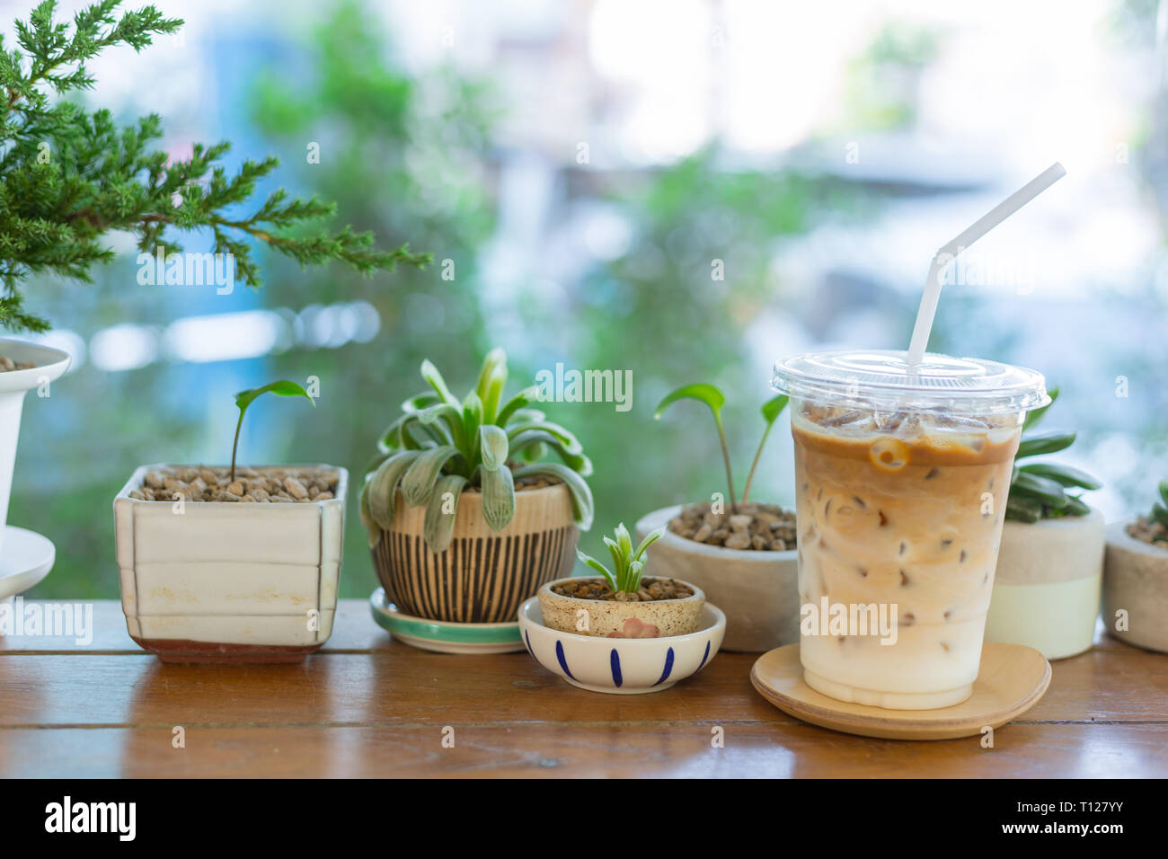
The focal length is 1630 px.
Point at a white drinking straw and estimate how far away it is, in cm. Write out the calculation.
Location: (965, 243)
Opposite edges: (909, 365), (1056, 162)
Span in the image = sqrt((1056 - 909)^2 + (365 - 162)^2) = 251 px
Physical span: about 8.9 cm
Distance from the camera = focal length * physical span / span in the image = 1630 * 8.9 / 251 = 57.8 cm
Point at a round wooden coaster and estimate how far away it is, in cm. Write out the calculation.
Location: (968, 718)
Opposite edges: (766, 699), (1044, 692)
Span in the image = sqrt((1044 - 766)^2 + (699 - 692)^2) = 278 px
Physical span: about 10.2 cm
Distance from the camera = focal length * physical span / span in the image = 1630 * 10.2 / 278 = 59.8 cm
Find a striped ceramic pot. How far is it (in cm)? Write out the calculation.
Location: (478, 559)
Opposite edges: (380, 580), (579, 533)
Span in the image = sqrt((579 - 380)^2 + (580 - 533)^2) = 204 px
Physical span: about 8.3 cm
Distance from the camera = focal length * physical span / span in the image = 1630 * 8.3 / 204 = 66.3 cm
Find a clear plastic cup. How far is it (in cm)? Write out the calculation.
Location: (899, 516)
Opposite edges: (886, 704), (903, 354)
Span in the image = sqrt((903 - 886)^2 + (704 - 354)^2) = 350 px
Physical span: about 12.6 cm
Distance from the camera = focal length * physical span / span in the image = 1630 * 12.6 / 350 = 58.7 cm
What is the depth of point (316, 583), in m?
0.628
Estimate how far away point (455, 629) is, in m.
0.661
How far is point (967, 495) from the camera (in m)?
0.575
